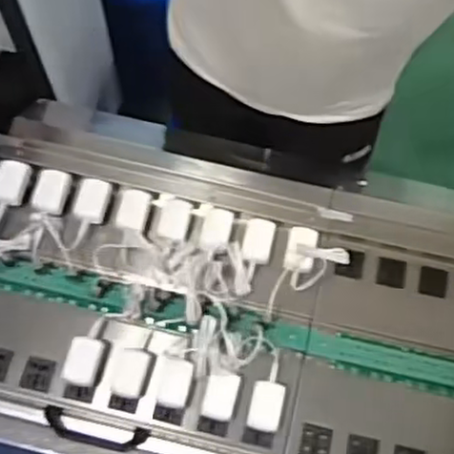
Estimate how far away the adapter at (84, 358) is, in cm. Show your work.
Endpoints: (91, 337), (76, 386)
True size ≈ 6.7 cm
Size in pixels = √((91 − 76)² + (386 − 337)²) = 51 px
Focal length ≈ 690 px
Depth = focal length × true size ÷ size in pixels = 690 × 6.7 ÷ 51 = 90.6 cm
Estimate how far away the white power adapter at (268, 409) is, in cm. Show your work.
Endpoints: (271, 381), (261, 431)
True size ≈ 6.6 cm
Size in pixels = √((271 − 261)² + (431 − 381)²) = 51 px
Depth = focal length × true size ÷ size in pixels = 690 × 6.6 ÷ 51 = 89.3 cm
